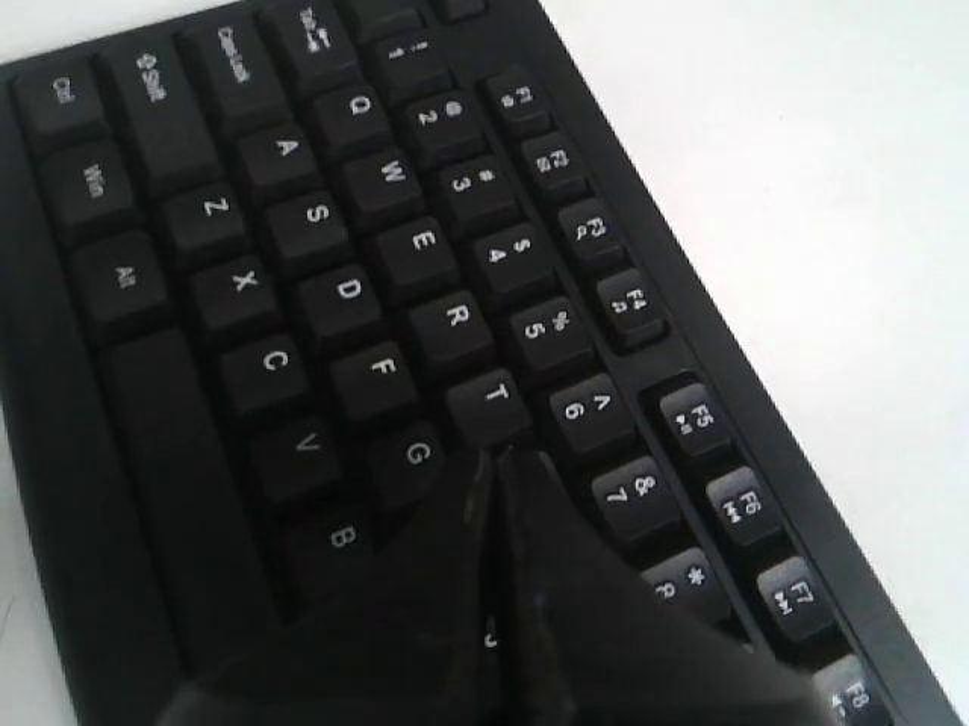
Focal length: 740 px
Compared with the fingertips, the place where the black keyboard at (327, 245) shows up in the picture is higher.
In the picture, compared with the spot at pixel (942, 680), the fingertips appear higher.
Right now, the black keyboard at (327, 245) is 73 mm from the gripper tips.
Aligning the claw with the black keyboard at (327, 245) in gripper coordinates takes 34 mm to the left and 36 mm up.
